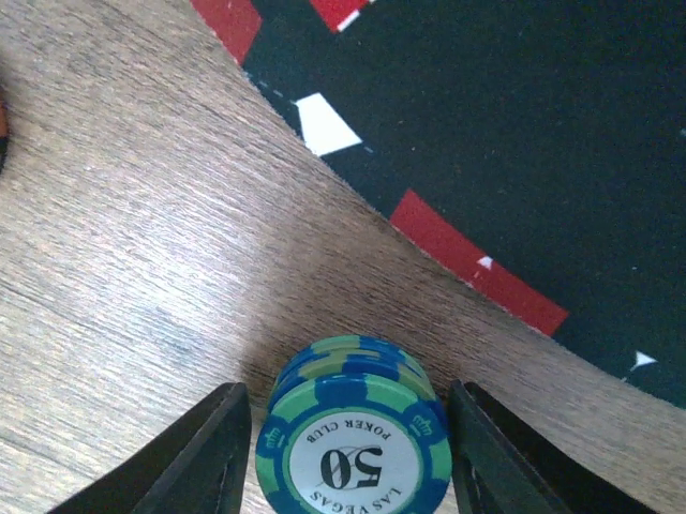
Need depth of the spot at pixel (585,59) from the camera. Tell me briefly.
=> The distance from the camera to the spot at pixel (585,59) is 0.079 meters.
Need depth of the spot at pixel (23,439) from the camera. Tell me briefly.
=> The distance from the camera to the spot at pixel (23,439) is 0.106 meters.
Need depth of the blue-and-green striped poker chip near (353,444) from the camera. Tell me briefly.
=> The distance from the camera to the blue-and-green striped poker chip near (353,444) is 0.082 meters.
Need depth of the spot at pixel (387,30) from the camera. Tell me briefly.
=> The distance from the camera to the spot at pixel (387,30) is 0.079 meters.
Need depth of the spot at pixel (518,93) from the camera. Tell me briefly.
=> The distance from the camera to the spot at pixel (518,93) is 0.081 meters.
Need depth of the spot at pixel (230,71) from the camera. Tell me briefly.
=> The distance from the camera to the spot at pixel (230,71) is 0.085 meters.
